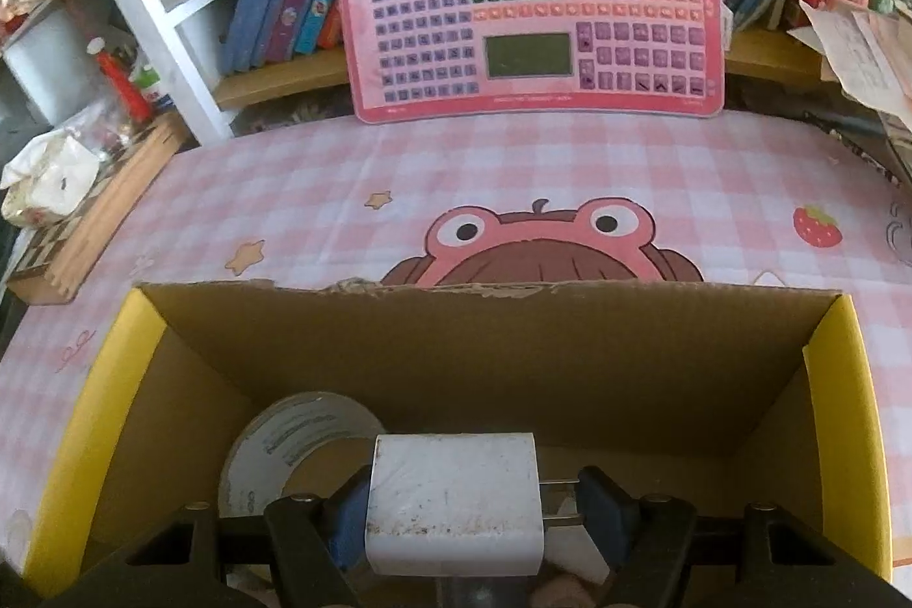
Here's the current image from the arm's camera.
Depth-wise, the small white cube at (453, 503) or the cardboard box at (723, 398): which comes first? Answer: small white cube
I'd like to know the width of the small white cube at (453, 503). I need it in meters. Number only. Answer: 0.043
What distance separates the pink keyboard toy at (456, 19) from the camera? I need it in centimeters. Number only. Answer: 32.3
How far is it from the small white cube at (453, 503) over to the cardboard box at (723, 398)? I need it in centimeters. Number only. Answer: 9.4
